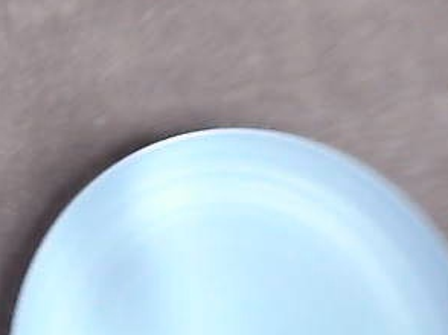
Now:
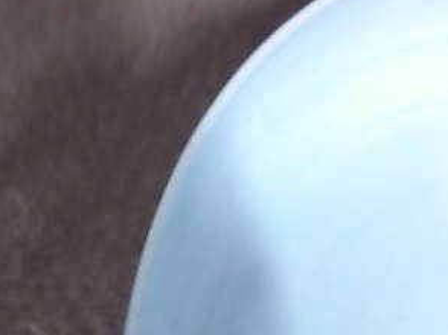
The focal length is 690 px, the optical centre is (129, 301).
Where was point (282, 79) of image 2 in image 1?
[139, 175]
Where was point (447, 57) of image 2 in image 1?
[223, 179]
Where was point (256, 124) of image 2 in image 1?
[123, 197]
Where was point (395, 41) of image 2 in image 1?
[197, 166]
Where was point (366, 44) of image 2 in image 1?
[182, 165]
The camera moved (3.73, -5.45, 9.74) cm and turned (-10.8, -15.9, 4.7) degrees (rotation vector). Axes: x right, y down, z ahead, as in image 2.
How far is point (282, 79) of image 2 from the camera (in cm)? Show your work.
In image 1: (139, 175)
Lens distortion: small
With the camera's turn undone = (139, 175) rotated by (10.8, 15.9, -4.7) degrees = (326, 16)
Disparity in y = 16 - 79 = -63 px
Pixels from centre = 16 - 301 = -285 px
Depth = (focal length × move down - pixels from centre × move ahead) / disparity = (690 × (-5.45) - (-285) × 9.74) / (-63) = (-3760.5 - (-2775.9)) / (-63) = -984.6 / (-63) = 15.6 cm
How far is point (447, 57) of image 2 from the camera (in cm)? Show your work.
In image 1: (223, 179)
Lens distortion: small
With the camera's turn undone = (223, 179) rotated by (10.8, 15.9, -4.7) degrees = (425, 4)
Disparity in y = 4 - 57 = -53 px
Pixels from centre = 4 - 301 = -297 px
Depth = (focal length × move down - pixels from centre × move ahead) / disparity = (690 × (-5.45) - (-297) × 9.74) / (-53) = (-3760.5 - (-2892.78)) / (-53) = -867.72 / (-53) = 16.4 cm
